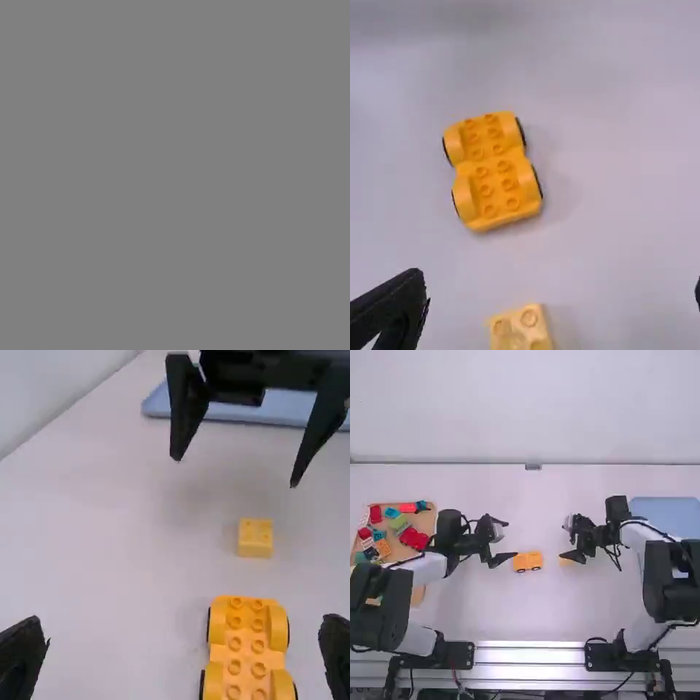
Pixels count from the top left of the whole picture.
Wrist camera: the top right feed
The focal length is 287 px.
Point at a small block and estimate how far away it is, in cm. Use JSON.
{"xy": [520, 327], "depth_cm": 15.9}
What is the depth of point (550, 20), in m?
0.333
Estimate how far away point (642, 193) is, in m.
0.222
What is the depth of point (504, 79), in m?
0.285
